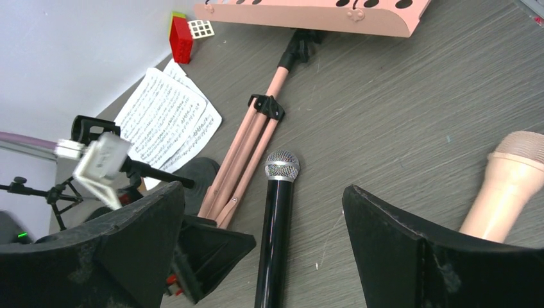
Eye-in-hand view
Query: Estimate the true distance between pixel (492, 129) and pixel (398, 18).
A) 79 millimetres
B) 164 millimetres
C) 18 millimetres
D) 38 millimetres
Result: B
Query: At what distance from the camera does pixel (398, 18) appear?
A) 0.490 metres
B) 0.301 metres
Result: B
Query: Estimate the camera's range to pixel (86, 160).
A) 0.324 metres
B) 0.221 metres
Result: B
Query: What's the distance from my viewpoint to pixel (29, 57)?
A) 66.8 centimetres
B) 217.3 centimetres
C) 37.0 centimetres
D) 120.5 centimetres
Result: A
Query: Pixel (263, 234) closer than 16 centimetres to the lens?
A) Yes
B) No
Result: B
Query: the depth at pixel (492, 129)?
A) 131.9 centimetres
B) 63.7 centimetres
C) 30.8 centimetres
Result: C
